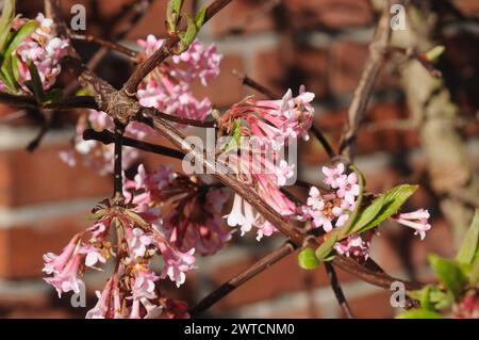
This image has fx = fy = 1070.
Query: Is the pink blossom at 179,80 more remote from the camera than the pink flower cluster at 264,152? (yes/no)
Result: yes
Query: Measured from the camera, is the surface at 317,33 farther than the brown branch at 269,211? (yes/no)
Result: yes
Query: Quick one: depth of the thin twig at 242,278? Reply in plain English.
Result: 50.9 cm or so.
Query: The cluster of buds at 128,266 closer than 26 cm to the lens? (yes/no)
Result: no
